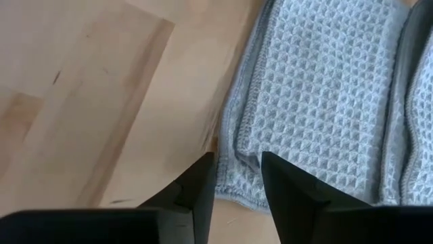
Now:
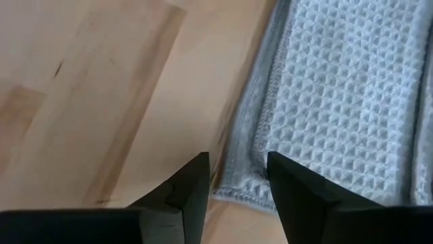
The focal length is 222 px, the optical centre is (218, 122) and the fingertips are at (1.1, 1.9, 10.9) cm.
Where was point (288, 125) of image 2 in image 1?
[267, 127]
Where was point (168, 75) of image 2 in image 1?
[157, 82]
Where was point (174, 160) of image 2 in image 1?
[165, 160]
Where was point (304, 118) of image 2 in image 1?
[282, 122]
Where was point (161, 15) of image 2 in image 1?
[152, 27]
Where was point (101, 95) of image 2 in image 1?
[96, 101]
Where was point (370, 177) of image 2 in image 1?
[343, 176]
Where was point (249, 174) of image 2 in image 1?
[238, 172]
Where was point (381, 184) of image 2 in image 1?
[353, 181]
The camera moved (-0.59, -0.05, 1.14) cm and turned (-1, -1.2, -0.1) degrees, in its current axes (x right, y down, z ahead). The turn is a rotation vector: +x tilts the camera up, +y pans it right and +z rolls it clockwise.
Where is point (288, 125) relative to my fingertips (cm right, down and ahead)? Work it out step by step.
Same point in image 1: (267, 127)
Lens distortion: small
Without the rotation = (267, 127) rotated by (1, 1.2, 0.1) degrees = (272, 123)
Parallax in x = 272 − 288 = -16 px
Pixels from centre = 272 − 218 = 54 px
Depth = (focal length × move right − pixels from centre × move ahead) ÷ parallax = (222 × (-0.59) − 54 × 1.14) ÷ (-16) = (-130.98 − 61.56) ÷ (-16) = -192.54 ÷ (-16) = 12.0 cm
Right of the camera = (x − centre x) × depth ÷ focal length = (288 − 218) × 12.0 ÷ 222 = 3.8 cm
Down from the camera = (y − centre y) × depth ÷ focal length = (125 − 122) × 12.0 ÷ 222 = 0.2 cm
From the fingertips = (right, down, depth) − fingertips = (3.8, 0.2, 12.0) − (1.1, 1.9, 10.9) = (2.7, -1.7, 1.1) cm
Between the fingers? no
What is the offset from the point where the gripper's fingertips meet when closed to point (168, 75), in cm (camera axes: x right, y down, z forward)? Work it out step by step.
Same point in image 1: (157, 82)
Lens distortion: small
Without the rotation = (157, 82) rotated by (1, 1.2, 0.1) degrees = (162, 78)
Parallax in x = 162 − 168 = -6 px, too small to triangulate
Estimated depth ≈ 11.6 cm
Right of the camera = (x − centre x) × depth ÷ focal length = (168 − 218) × 11.6 ÷ 222 = -2.6 cm
Down from the camera = (y − centre y) × depth ÷ focal length = (75 − 122) × 11.6 ÷ 222 = -2.5 cm
From the fingertips = (right, down, depth) − fingertips = (-2.6, -2.5, 11.6) − (1.1, 1.9, 10.9) = (-3.7, -4.4, 0.7) cm
Between the fingers? no
